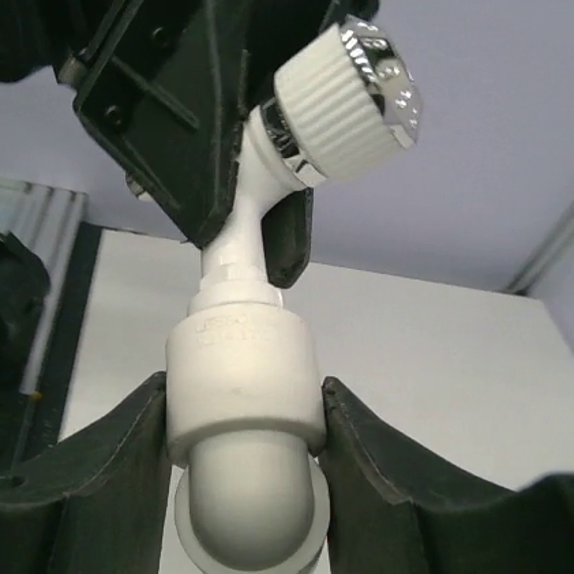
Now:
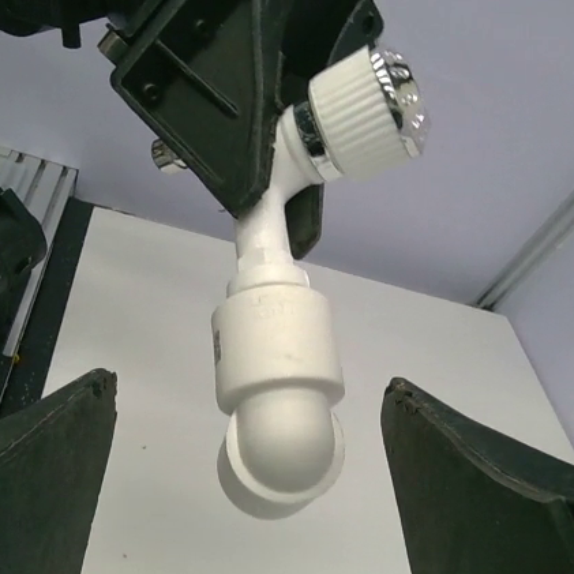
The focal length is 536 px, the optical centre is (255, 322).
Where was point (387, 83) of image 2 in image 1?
moved
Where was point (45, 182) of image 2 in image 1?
[54, 210]
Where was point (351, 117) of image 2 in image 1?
moved
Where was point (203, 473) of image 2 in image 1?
hidden
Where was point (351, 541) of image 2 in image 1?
hidden
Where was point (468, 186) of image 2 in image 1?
[488, 170]
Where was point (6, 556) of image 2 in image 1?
on the gripper
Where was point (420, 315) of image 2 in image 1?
[447, 309]
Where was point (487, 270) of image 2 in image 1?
[516, 254]
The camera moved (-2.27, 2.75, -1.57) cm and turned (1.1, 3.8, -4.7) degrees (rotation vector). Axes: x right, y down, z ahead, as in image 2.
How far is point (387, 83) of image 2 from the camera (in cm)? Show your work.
In image 1: it moved, so can't triangulate
Estimated depth ≈ 15.9 cm
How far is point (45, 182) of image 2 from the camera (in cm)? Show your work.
In image 1: (54, 210)
Lens distortion: small
Corrected for the turn = (54, 210) rotated by (-1.1, -3.8, 4.7) degrees = (23, 200)
Disparity in x = 23 − 45 = -22 px
Pixels from centre = 23 − 255 = -232 px
Depth = (focal length × move right − pixels from centre × move ahead) ÷ disparity = (536 × (-2.27) − (-232) × (-1.57)) ÷ (-22) = (-1216.72 − 364.24) ÷ (-22) = -1580.96 ÷ (-22) = 71.9 cm
